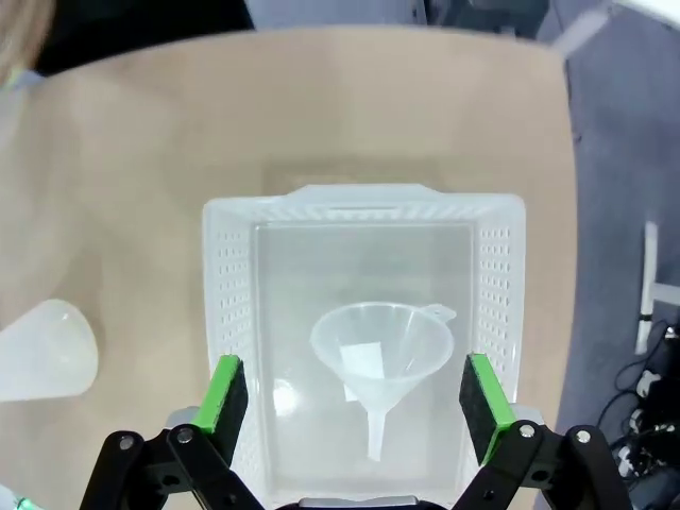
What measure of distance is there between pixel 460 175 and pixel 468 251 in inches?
2.56

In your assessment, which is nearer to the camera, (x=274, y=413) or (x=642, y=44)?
(x=274, y=413)

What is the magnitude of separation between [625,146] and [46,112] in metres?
1.628

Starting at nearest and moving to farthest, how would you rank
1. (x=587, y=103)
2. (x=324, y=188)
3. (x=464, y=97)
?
(x=324, y=188) → (x=464, y=97) → (x=587, y=103)

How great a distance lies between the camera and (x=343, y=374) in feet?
1.034

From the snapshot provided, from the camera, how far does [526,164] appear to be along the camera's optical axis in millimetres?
311

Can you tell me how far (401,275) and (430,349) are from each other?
6.7cm

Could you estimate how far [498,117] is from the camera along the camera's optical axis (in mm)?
312

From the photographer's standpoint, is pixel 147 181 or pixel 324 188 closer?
pixel 324 188

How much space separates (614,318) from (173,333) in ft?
4.640

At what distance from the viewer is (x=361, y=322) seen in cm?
32.1

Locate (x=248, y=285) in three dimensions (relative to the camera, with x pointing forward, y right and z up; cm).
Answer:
(31.3, -7.8, -2.1)

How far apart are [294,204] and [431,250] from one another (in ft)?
0.420

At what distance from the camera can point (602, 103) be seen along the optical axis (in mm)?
1103

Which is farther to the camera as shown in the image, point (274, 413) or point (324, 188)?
point (274, 413)

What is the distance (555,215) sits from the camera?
0.310 meters

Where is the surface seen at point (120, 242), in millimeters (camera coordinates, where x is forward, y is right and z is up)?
(332, -216, 17)

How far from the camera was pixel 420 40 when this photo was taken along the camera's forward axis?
1.030 ft

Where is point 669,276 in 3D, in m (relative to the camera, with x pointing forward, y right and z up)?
(1.139, 1.315, -0.065)

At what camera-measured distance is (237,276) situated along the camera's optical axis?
0.289 meters

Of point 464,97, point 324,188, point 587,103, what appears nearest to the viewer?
point 324,188

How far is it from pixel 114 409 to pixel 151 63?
0.366 meters

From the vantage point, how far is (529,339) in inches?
12.34
